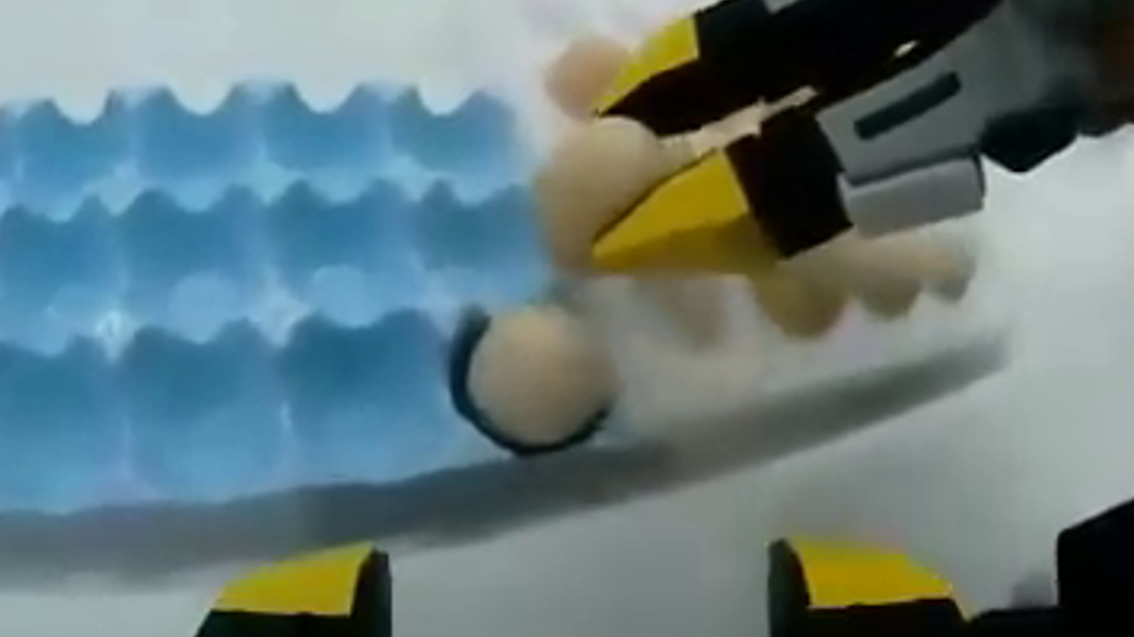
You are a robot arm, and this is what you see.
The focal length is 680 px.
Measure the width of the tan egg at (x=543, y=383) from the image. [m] Around 0.040 m across.
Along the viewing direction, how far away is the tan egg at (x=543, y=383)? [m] I'd say 0.183 m.
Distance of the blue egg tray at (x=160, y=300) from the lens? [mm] Approximately 174 mm.
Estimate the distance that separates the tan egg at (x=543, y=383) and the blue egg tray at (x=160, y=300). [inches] That's roughly 4.6 in.
